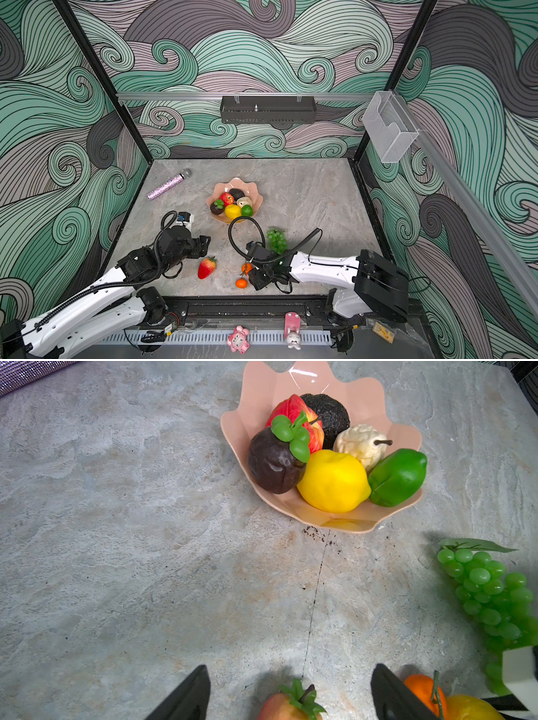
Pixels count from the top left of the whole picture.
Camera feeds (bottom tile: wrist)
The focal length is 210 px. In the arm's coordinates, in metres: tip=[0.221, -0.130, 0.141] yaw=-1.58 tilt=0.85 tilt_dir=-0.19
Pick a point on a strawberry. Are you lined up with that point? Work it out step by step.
Strawberry: at (288, 714)
Going straight down, the gripper lands at: (260, 653)
Offset right in the image ≈ 0.020 m
Offset up in the image ≈ -0.040 m
Image right, in the arm's axes = (cos(yaw), sin(yaw)) = (cos(-1.58), sin(-1.58)) = (-0.009, -1.000)
Image up, in the arm's axes = (-sin(yaw), cos(yaw)) = (1.000, -0.009)
Move = offset right × image right + offset up × image up = 0.020 × (-0.009, -1.000) + (-0.040) × (1.000, -0.009) = (-0.040, -0.020) m
Goal = tip + move = (0.221, -0.130) + (-0.040, -0.020) = (0.181, -0.150) m
Distance to move = √((-0.040)² + (-0.020)²) = 0.045 m
Lined up (within 0.02 m)? 0.045 ≥ 0.02, so no
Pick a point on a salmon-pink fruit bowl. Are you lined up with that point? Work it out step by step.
Salmon-pink fruit bowl: at (361, 400)
Going straight down, the gripper lands at: (260, 653)
Offset right in the image ≈ 0.129 m
Offset up in the image ≈ 0.322 m
Image right, in the arm's axes = (cos(yaw), sin(yaw)) = (cos(-1.58), sin(-1.58)) = (-0.009, -1.000)
Image up, in the arm's axes = (-sin(yaw), cos(yaw)) = (1.000, -0.009)
Move = offset right × image right + offset up × image up = 0.129 × (-0.009, -1.000) + 0.322 × (1.000, -0.009) = (0.321, -0.132) m
Goal = tip + move = (0.221, -0.130) + (0.321, -0.132) = (0.542, -0.262) m
Distance to move = √(0.321² + (-0.132)²) = 0.347 m
Lined up (within 0.02 m)? 0.347 ≥ 0.02, so no
